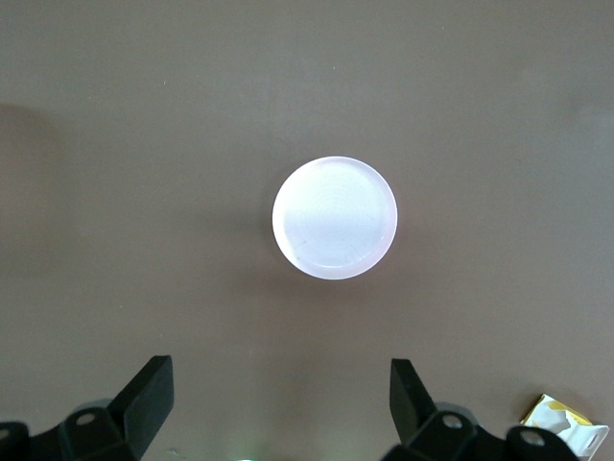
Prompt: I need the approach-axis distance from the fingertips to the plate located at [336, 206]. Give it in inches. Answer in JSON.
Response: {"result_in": 16.0}

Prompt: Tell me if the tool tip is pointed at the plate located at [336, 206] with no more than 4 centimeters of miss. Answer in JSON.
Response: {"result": false}

